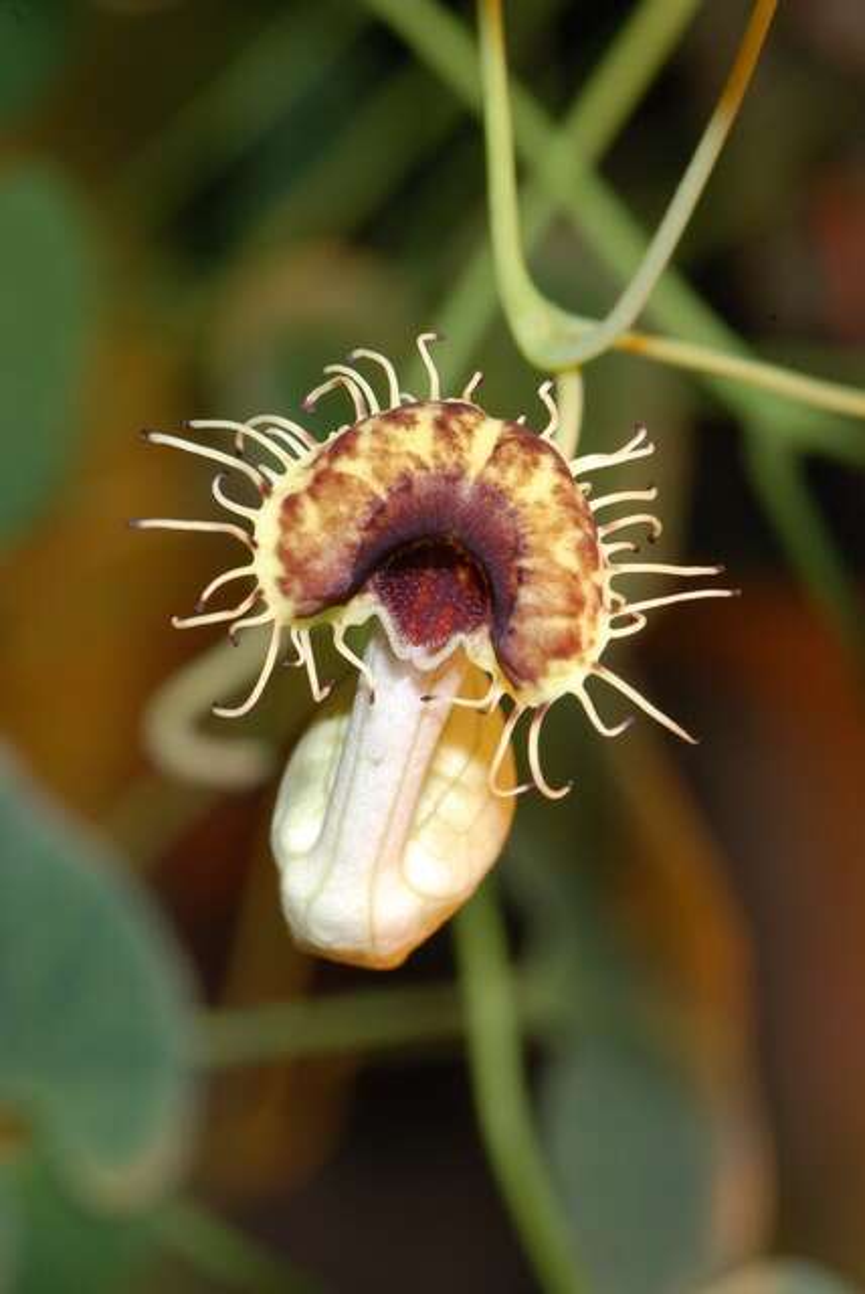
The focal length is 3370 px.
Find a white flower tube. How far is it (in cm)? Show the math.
Position in the image: (389, 815)
Edge pixels: (344, 961), (441, 670)
Size in pixels = √((441 − 344)² + (961 − 670)²) = 307 px
Real size ≈ 1.8 cm
Depth = focal length × real size ÷ size in pixels = 3370 × 1.8 ÷ 307 = 19.8 cm
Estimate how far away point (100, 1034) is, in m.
0.289
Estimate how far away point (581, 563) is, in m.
0.192
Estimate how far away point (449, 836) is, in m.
0.201
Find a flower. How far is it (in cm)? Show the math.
Position in the image: (441, 637)
Edge pixels: (380, 965), (429, 334)
Size in pixels = √((429 − 380)² + (965 − 334)²) = 633 px
Real size ≈ 3.7 cm
Depth = focal length × real size ÷ size in pixels = 3370 × 3.7 ÷ 633 = 19.7 cm
